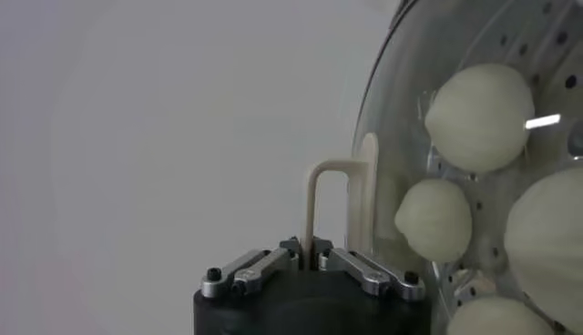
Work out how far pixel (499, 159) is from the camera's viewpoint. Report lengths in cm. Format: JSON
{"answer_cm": 19.3}
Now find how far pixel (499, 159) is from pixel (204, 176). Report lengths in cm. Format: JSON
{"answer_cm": 40.0}
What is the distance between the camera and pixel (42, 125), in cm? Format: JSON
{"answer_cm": 46.6}
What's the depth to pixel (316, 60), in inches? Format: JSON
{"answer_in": 20.1}
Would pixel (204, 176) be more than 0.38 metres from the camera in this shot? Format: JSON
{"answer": true}
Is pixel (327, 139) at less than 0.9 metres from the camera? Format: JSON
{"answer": true}
